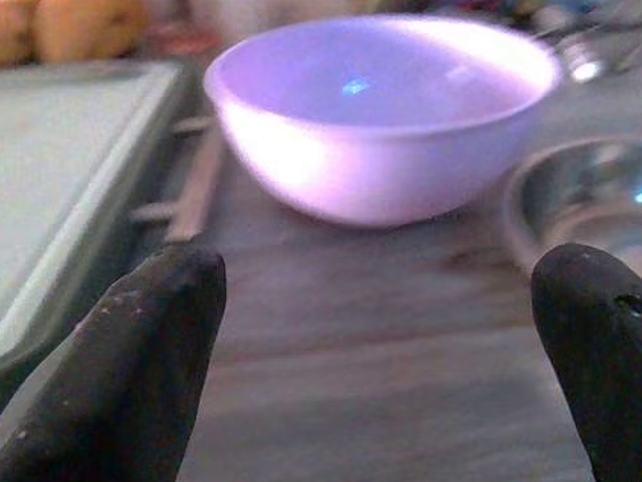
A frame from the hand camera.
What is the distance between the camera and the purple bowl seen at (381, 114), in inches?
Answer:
around 10.3 inches
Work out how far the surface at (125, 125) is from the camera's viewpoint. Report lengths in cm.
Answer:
around 28.4 centimeters
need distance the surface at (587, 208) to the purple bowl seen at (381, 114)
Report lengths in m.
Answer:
around 0.106 meters
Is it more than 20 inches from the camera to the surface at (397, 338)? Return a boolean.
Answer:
false
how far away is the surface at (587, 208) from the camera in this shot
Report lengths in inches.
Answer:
around 8.0 inches
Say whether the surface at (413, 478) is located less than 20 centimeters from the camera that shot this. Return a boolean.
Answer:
true
